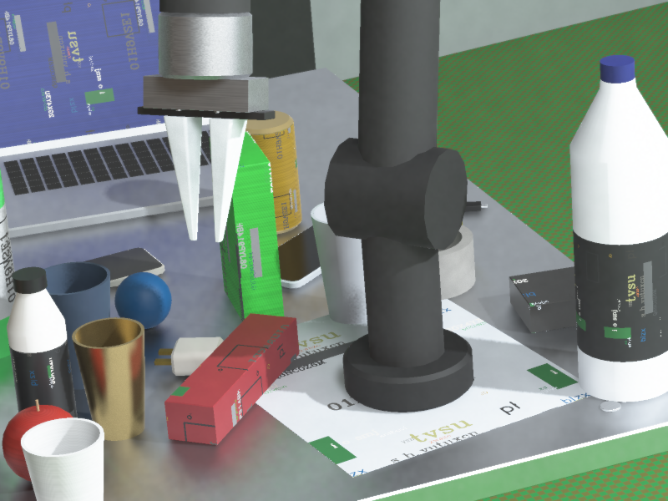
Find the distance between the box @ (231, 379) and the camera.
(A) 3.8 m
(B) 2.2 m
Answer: (B) 2.2 m
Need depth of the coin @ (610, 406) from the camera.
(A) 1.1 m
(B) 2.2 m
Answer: (B) 2.2 m
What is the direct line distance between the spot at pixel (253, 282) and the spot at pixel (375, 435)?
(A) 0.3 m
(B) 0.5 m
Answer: (A) 0.3 m
